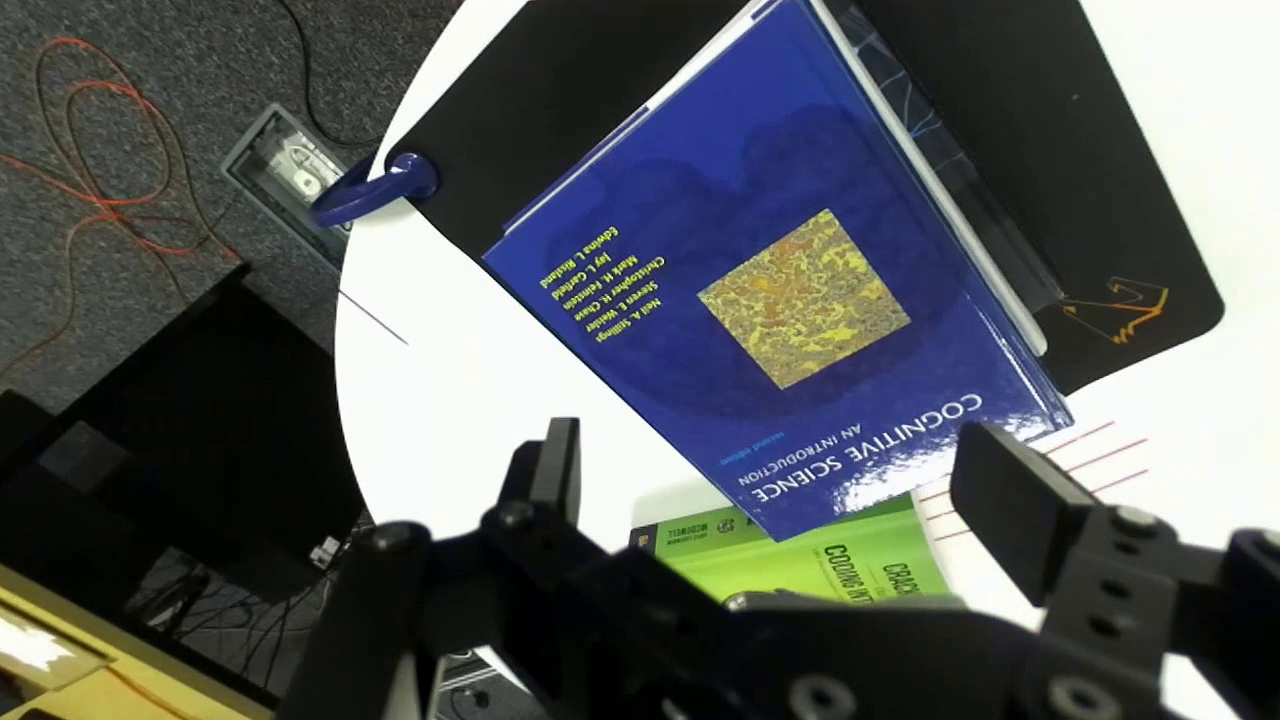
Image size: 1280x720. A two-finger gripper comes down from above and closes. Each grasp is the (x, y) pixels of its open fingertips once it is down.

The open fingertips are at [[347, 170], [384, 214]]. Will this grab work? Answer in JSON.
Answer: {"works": true}

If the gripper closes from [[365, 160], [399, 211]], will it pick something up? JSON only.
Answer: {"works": true}

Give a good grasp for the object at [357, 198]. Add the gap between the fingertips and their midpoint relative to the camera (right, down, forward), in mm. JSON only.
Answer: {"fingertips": [[349, 168], [384, 215]], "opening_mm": 37, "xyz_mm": [-176, -112, 460]}

